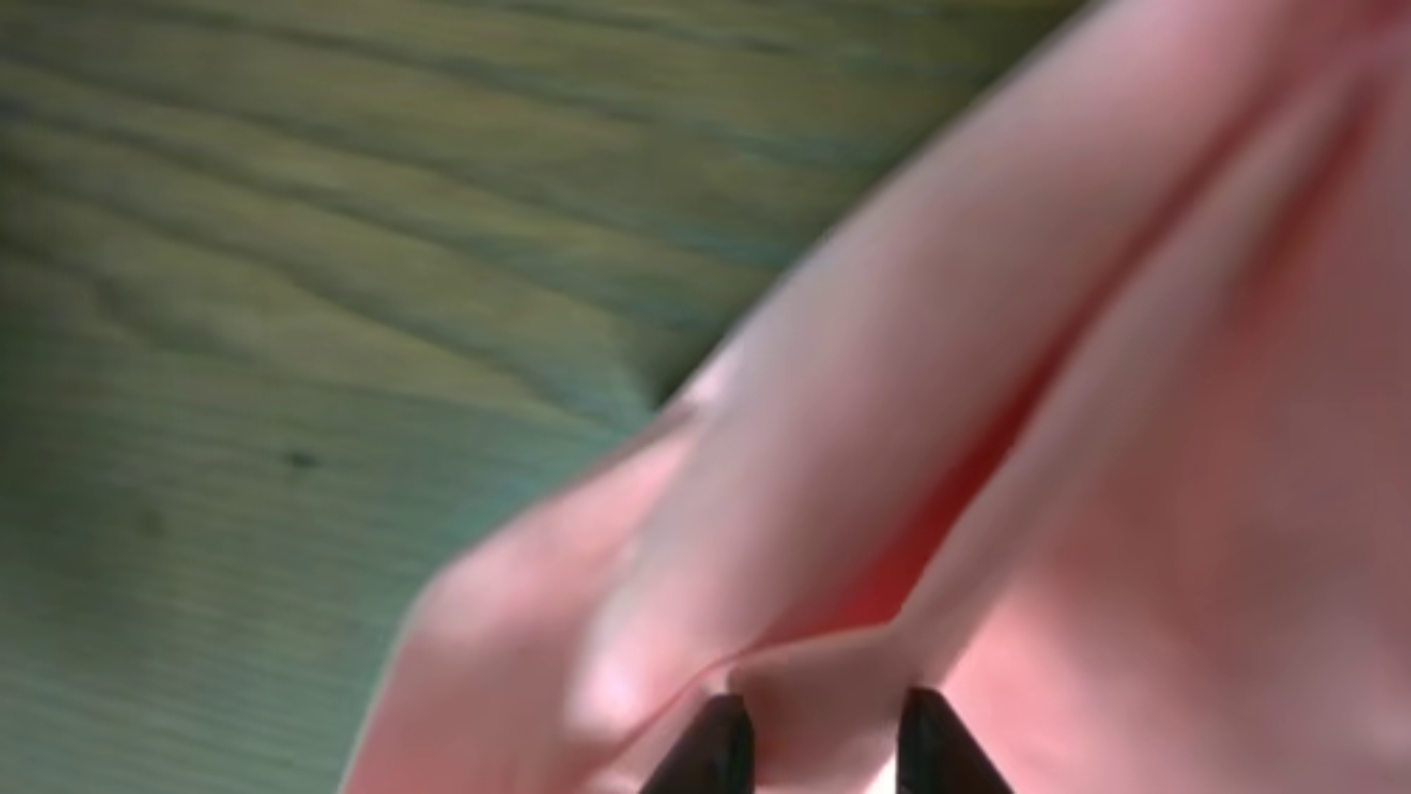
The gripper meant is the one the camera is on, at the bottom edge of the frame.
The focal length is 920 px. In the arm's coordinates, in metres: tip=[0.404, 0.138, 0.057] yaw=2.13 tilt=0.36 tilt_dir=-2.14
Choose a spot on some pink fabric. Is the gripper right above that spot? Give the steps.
Pink fabric: at (1201, 449)
Where the gripper would land: (886, 591)
Offset right in the image ≈ 0.051 m
Offset up in the image ≈ 0.026 m
Image right, in the arm's axes = (cos(yaw), sin(yaw)) = (cos(2.13), sin(2.13)) = (-0.531, 0.848)
Image up, in the arm's axes = (-sin(yaw), cos(yaw)) = (-0.848, -0.531)
Move = offset right · image right + offset up · image up = 0.051 · (-0.531, 0.848) + 0.026 · (-0.848, -0.531) = (-0.049, 0.029) m
Target = tip + move = (0.404, 0.138) + (-0.049, 0.029) = (0.355, 0.167) m
Distance to move = √((-0.049)² + 0.029²) = 0.057 m
Lined up (within 0.02 m)? 0.057 ≥ 0.02, so no
